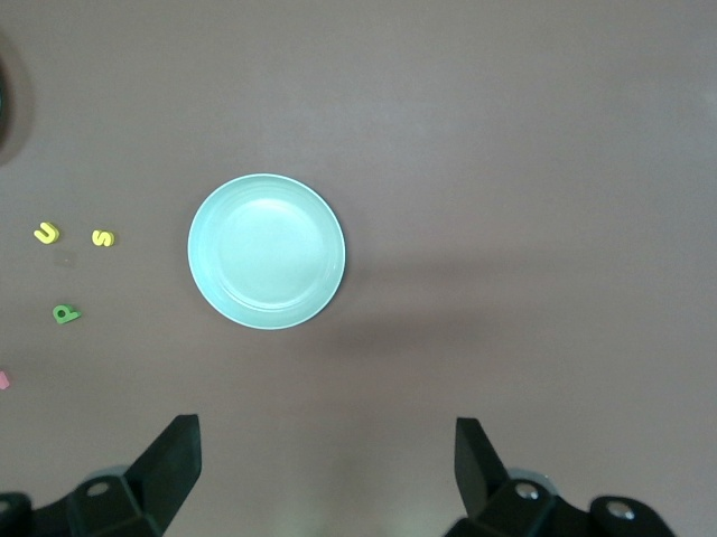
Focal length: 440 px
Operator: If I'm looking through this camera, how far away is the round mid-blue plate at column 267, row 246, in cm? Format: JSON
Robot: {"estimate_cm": 56.5}
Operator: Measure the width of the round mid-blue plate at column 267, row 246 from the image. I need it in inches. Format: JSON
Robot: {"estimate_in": 7.8}
